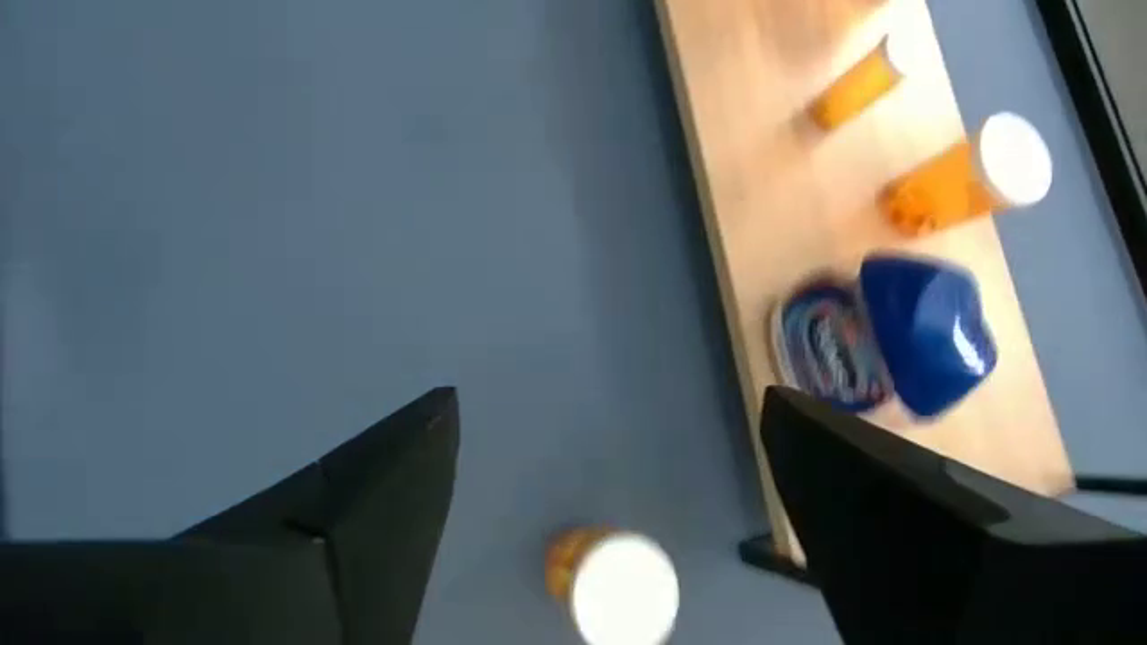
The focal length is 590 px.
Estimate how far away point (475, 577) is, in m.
0.290
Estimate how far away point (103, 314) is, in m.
0.267
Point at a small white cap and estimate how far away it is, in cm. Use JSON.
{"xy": [628, 593], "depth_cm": 23.6}
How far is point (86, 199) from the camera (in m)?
0.272
